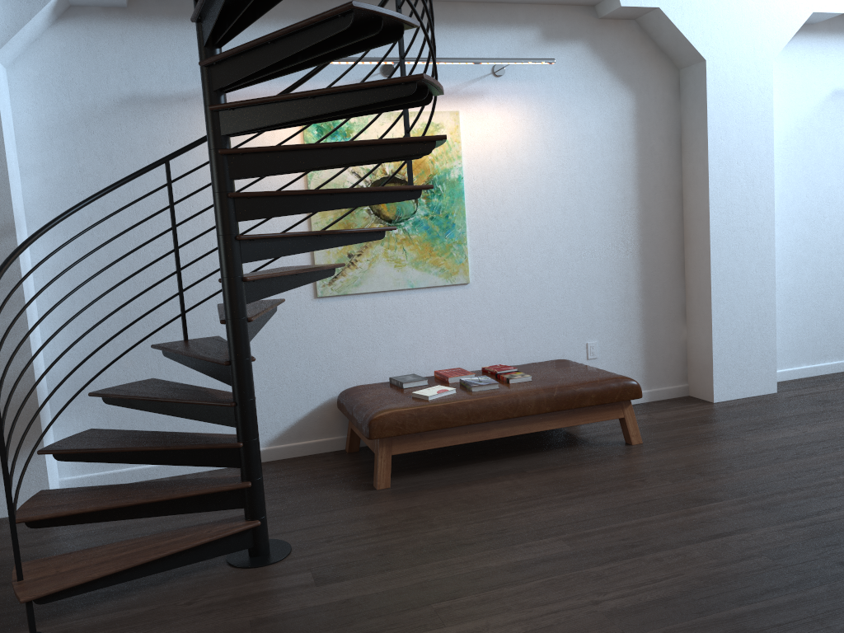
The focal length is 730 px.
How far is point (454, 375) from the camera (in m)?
4.920
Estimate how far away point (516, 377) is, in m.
4.751
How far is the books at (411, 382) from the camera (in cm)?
486.4
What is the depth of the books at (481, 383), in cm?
463.3
